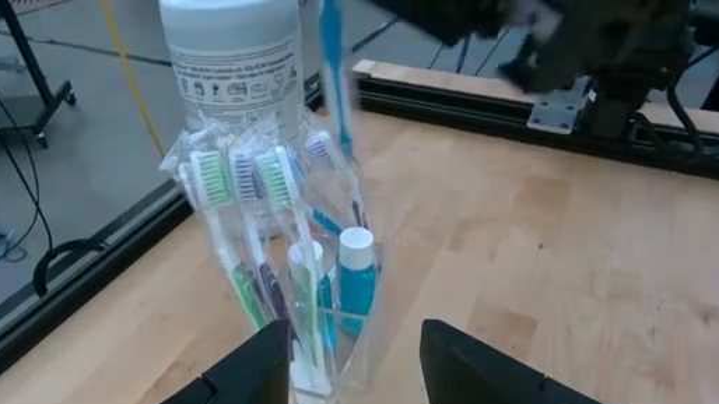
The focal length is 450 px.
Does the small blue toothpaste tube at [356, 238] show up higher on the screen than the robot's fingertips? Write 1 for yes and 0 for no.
1.
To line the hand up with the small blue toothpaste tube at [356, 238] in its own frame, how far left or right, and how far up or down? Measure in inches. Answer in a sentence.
In the gripper's frame, pointing the fingers straight at the small blue toothpaste tube at [356, 238] calls for a shift of 0.7 inches to the right and 1.4 inches down.
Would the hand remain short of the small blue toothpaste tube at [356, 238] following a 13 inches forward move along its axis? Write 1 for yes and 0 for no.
0
